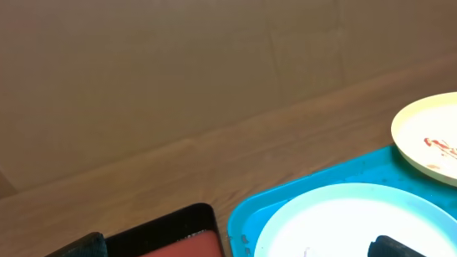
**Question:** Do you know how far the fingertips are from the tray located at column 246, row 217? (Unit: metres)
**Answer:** 0.250m in a straight line.

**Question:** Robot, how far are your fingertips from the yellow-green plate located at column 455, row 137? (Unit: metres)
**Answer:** 0.375m.

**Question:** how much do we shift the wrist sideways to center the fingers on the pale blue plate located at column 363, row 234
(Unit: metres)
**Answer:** Estimate: 0.127m to the right.

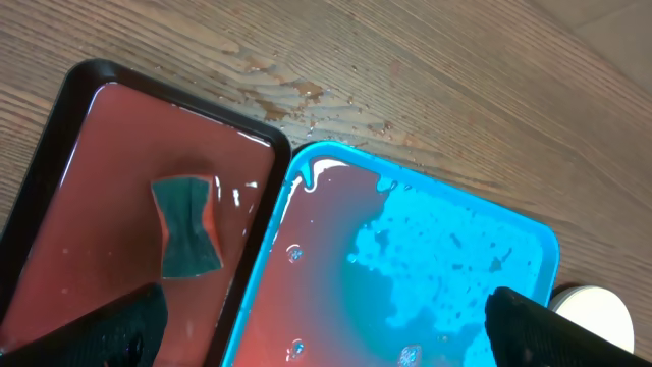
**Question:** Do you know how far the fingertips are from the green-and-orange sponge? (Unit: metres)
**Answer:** 0.235m in a straight line.

